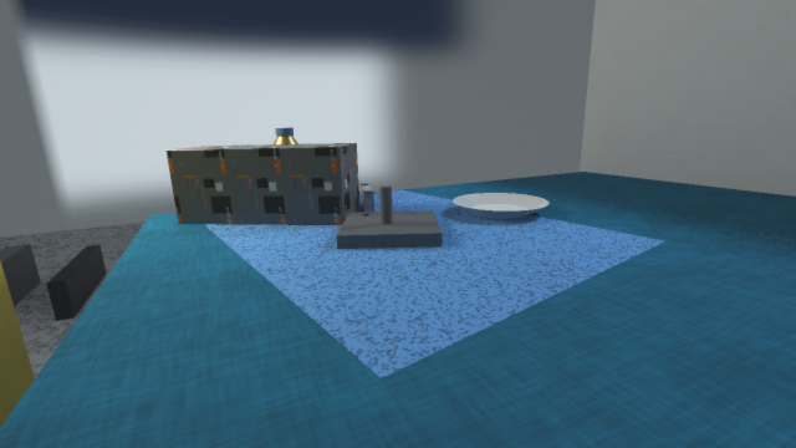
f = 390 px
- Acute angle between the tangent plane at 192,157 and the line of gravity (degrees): 0 deg
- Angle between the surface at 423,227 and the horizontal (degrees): 0 deg
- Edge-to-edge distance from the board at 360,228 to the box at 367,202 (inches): 2.6 in
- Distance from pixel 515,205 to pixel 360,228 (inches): 11.3 in
